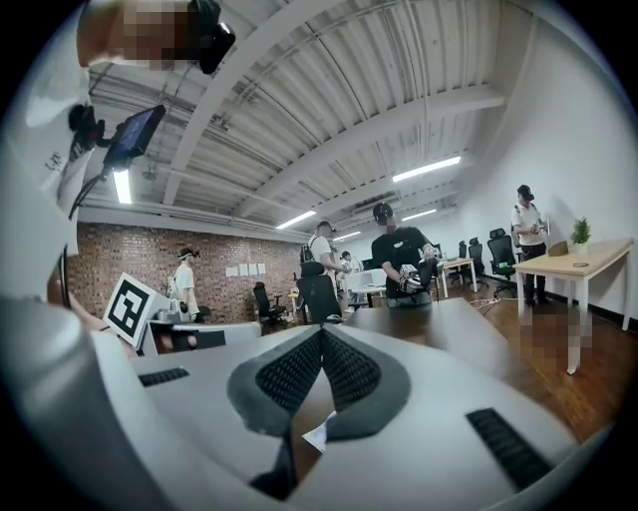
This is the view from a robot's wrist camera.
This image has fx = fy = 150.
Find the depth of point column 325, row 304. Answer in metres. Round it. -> Roughly 1.5 m.
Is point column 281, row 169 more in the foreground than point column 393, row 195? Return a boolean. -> True
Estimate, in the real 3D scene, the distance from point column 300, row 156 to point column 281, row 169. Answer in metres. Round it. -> Roughly 0.5 m.
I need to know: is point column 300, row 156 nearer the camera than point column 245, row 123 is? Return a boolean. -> False
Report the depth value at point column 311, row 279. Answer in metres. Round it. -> Roughly 1.6 m.
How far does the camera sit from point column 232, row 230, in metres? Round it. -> Roughly 3.5 m.
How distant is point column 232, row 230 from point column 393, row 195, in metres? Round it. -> Roughly 4.4 m.
